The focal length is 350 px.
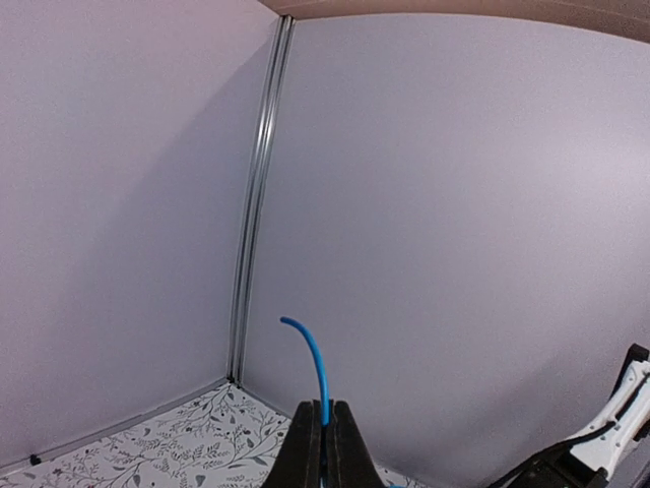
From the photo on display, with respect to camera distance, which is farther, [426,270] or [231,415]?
[231,415]

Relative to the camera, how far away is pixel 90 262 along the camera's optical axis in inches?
19.66

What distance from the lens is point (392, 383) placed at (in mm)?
665

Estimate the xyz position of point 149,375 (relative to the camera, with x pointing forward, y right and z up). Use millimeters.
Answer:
(649, -373, -295)

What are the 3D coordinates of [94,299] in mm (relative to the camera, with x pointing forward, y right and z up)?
(516, -401, -106)

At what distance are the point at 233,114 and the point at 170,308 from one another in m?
0.433

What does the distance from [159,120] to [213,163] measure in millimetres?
159

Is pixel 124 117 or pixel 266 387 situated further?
pixel 266 387

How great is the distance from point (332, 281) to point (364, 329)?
0.397 ft

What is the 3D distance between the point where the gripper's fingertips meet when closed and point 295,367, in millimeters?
747

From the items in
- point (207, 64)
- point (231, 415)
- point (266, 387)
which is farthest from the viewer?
point (266, 387)

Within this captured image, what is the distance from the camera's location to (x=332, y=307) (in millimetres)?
725

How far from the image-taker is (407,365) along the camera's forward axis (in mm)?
645

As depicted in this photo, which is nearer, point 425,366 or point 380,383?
point 425,366

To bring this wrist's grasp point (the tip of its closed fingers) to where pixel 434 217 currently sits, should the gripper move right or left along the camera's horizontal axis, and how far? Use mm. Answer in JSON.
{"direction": "right", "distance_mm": 202}

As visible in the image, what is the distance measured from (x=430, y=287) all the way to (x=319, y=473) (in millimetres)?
588

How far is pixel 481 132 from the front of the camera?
543 mm

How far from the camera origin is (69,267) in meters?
0.465

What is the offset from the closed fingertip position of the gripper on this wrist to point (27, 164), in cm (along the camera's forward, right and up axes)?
(27.6, -42.8, 16.1)

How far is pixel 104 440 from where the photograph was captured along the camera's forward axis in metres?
0.515

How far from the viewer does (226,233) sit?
772 millimetres

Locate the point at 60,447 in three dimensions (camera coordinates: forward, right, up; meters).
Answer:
(0.447, -0.500, -0.398)

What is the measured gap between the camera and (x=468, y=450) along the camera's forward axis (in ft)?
1.910

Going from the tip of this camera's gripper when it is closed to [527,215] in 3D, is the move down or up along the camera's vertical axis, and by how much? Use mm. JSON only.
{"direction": "up", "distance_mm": 93}

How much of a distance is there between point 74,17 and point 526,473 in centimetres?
77.5

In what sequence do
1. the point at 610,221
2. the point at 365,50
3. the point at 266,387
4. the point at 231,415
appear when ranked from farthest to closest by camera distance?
the point at 266,387 > the point at 231,415 > the point at 365,50 > the point at 610,221

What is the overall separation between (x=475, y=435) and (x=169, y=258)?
71.5 centimetres
